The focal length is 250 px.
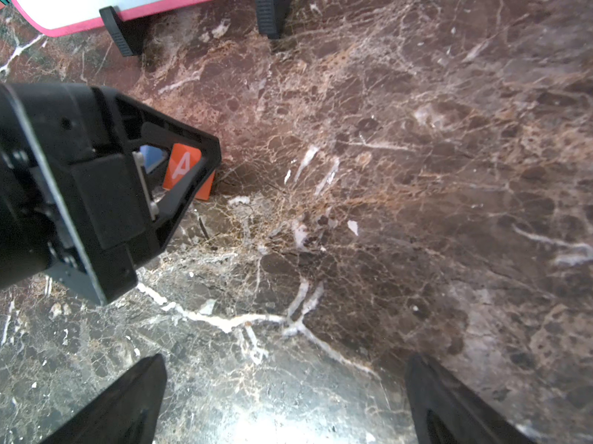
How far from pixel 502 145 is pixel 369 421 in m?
0.139

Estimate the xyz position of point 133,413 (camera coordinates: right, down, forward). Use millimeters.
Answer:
(-51, 56, 73)

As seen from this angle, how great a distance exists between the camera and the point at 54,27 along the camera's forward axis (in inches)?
8.59

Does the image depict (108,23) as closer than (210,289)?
No

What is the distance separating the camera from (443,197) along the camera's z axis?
129mm

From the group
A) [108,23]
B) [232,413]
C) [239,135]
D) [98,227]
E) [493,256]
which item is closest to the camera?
[98,227]

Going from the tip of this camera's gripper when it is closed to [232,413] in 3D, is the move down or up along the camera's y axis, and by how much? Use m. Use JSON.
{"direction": "down", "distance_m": 0.052}

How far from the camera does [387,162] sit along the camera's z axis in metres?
0.140

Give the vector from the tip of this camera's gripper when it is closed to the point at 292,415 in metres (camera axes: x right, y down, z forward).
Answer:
(0.003, 0.044, 0.037)

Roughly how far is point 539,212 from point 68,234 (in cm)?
18.6

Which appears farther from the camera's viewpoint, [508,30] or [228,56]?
[228,56]

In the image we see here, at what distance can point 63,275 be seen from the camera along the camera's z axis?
86 millimetres

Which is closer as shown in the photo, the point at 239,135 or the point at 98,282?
the point at 98,282

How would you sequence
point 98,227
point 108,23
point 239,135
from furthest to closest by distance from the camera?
1. point 108,23
2. point 239,135
3. point 98,227

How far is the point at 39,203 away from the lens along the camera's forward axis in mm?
76

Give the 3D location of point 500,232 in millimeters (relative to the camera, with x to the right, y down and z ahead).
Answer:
(93, 5, 120)

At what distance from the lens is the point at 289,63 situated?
17.0 centimetres

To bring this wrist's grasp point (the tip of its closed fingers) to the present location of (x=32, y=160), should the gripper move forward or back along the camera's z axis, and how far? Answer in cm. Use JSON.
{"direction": "back", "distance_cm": 2.7}

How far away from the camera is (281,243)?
15.0cm

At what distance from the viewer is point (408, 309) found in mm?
125

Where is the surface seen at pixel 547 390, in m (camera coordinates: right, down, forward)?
(0.101, 0.064, 0.106)

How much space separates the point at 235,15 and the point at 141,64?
0.096 meters

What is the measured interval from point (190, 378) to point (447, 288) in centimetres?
15.6

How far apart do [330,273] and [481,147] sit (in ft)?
0.309

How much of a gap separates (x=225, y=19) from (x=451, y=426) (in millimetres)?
256

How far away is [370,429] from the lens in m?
0.120

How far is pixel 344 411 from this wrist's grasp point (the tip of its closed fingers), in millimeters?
56
